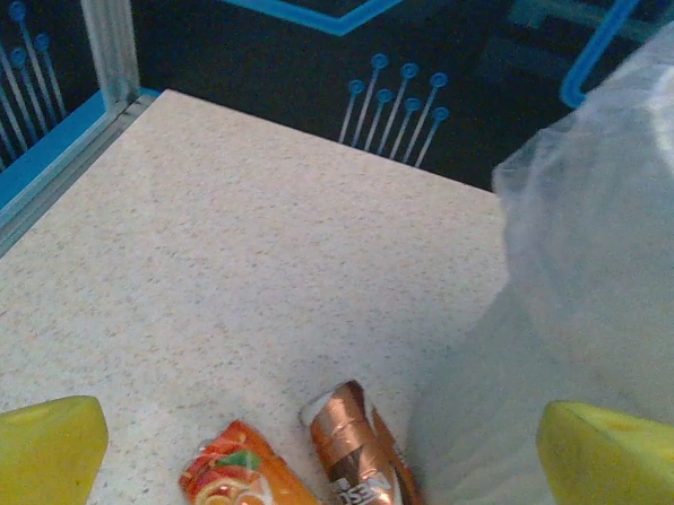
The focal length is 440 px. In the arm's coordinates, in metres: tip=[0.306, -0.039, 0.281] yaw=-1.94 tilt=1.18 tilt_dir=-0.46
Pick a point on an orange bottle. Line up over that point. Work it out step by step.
Orange bottle: at (235, 493)
Where the gripper would land: below the picture
Error right in the picture ~ -0.007 m
Error up in the picture ~ 0.028 m
Picture right, in the arm's axes = (cos(yaw), sin(yaw)) = (cos(-1.94), sin(-1.94)) = (-0.361, -0.933)
Picture up, in the arm's axes = (-sin(yaw), cos(yaw)) = (0.933, -0.361)
Move = error right * picture right + error up * picture up = -0.007 * (-0.361, -0.933) + 0.028 * (0.933, -0.361) = (0.029, -0.004) m
New position = tip + move = (0.306, -0.039) + (0.029, -0.004) = (0.335, -0.043) m
Length of the move = sqrt(0.029**2 + (-0.004)**2) = 0.029 m
Lined up before moving (within 0.02 m)? 0.029 >= 0.02, so no
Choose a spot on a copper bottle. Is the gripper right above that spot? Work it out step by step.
Copper bottle: at (354, 454)
Where the gripper would land: below the picture
Error right in the picture ~ 0.071 m
Error up in the picture ~ 0.058 m
Picture right, in the arm's axes = (cos(yaw), sin(yaw)) = (cos(-1.94), sin(-1.94)) = (-0.361, -0.933)
Picture up, in the arm's axes = (-sin(yaw), cos(yaw)) = (0.933, -0.361)
Move = error right * picture right + error up * picture up = 0.071 * (-0.361, -0.933) + 0.058 * (0.933, -0.361) = (0.028, -0.087) m
New position = tip + move = (0.306, -0.039) + (0.028, -0.087) = (0.334, -0.126) m
Length of the move = sqrt(0.028**2 + (-0.087)**2) = 0.091 m
Lined up (within 0.02 m)? 0.091 >= 0.02, so no
